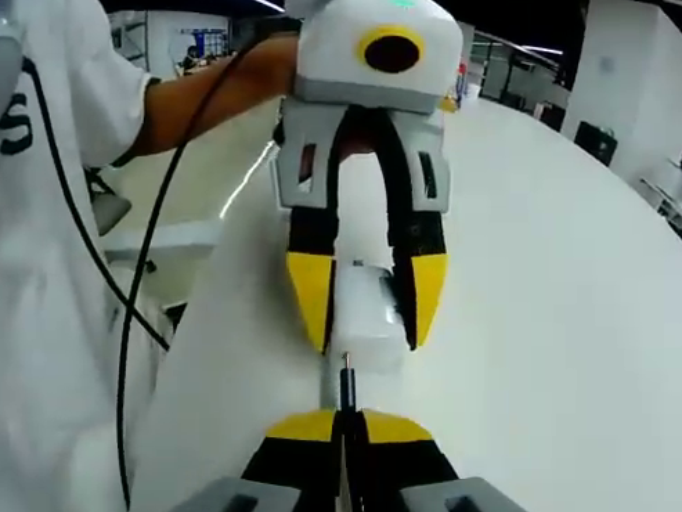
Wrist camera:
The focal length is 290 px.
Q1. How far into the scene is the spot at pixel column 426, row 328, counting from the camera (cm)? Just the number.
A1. 14.1

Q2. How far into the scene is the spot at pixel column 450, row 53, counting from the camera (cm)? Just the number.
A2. 10.0

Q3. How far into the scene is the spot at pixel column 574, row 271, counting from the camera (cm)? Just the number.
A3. 23.4

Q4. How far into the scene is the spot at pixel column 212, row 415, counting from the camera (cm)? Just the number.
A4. 12.2

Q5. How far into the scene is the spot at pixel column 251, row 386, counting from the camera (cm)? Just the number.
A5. 13.7

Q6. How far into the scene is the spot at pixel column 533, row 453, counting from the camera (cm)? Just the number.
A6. 10.8

